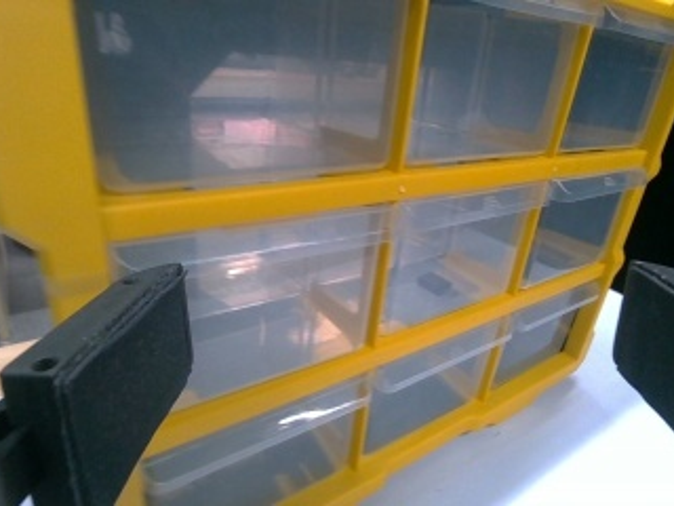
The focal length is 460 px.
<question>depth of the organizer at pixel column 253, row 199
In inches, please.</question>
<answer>6.5 inches</answer>
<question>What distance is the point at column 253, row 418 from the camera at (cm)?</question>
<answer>20.9 centimetres</answer>
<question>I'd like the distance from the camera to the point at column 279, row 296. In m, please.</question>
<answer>0.198 metres</answer>
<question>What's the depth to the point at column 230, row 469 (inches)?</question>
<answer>9.0 inches</answer>
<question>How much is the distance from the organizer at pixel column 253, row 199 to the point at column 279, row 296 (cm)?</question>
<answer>5.0 centimetres</answer>
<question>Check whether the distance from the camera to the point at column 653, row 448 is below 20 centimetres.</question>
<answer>no</answer>
